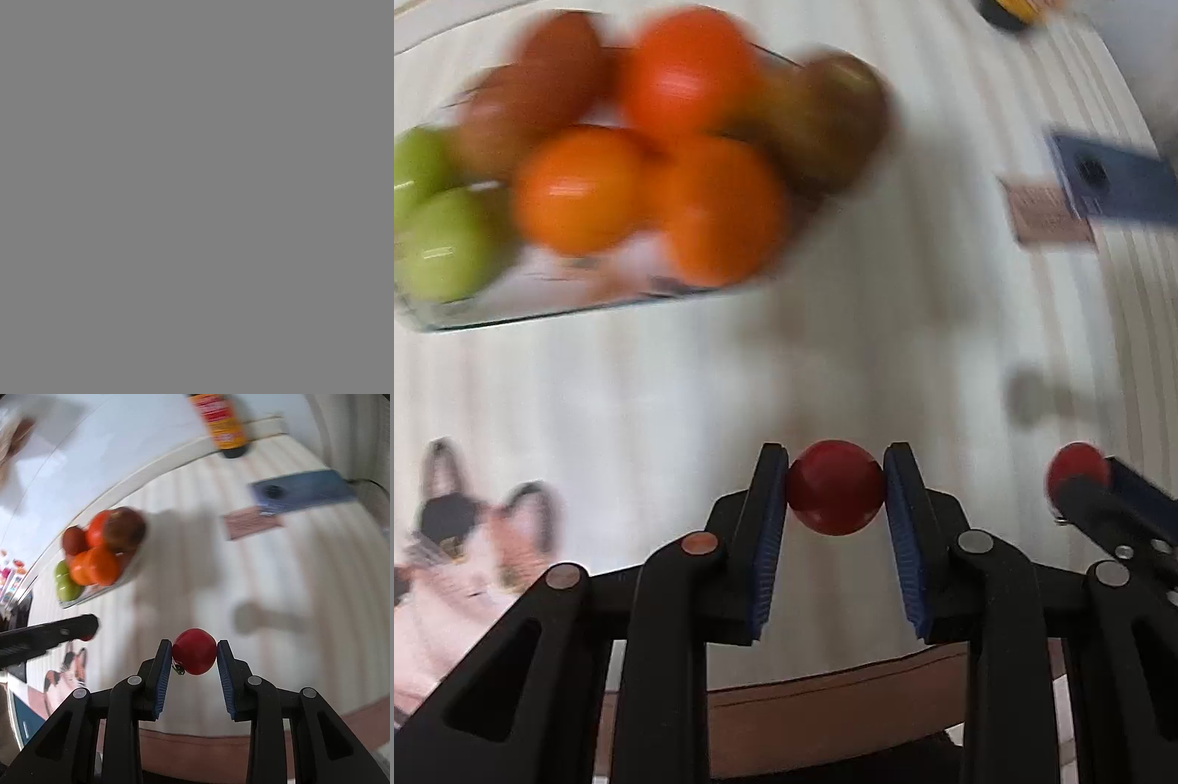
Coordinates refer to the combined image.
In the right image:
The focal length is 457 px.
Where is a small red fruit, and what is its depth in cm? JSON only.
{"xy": [835, 497], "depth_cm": 11.4}
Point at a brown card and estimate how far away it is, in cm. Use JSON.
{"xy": [1049, 214], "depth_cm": 28.9}
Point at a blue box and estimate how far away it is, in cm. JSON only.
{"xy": [1120, 181], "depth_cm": 30.9}
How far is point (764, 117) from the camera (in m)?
0.18
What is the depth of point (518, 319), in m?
0.20
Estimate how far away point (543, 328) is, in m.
0.21
